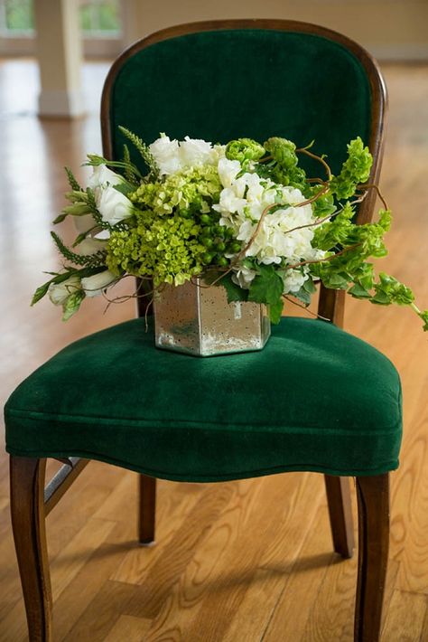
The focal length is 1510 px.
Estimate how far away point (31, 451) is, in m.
2.099
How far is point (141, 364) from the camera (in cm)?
212.1
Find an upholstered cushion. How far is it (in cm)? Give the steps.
Location: (214, 407)
Edge pixels: (5, 410), (398, 404)
Apparent size = √((398 − 5)² + (410 − 404)²) = 393 px
Real size ≈ 53.4 cm
Depth = focal length × real size / apparent size = 1510 × 53.4 / 393 = 205.2 cm
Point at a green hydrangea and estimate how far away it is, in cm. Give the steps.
Location: (157, 250)
Edge pixels: (107, 250), (205, 248)
Apparent size = √((205 − 107)² + (250 − 248)²) = 98 px
Real size ≈ 13.1 cm
Depth = focal length × real size / apparent size = 1510 × 13.1 / 98 = 201.8 cm
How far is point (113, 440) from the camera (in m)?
2.057
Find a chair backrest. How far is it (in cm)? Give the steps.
Location: (247, 88)
Edge pixels: (107, 80), (383, 96)
Apparent size = √((383 − 107)² + (96 − 80)²) = 276 px
Real size ≈ 45.4 cm
Depth = focal length × real size / apparent size = 1510 × 45.4 / 276 = 248.4 cm
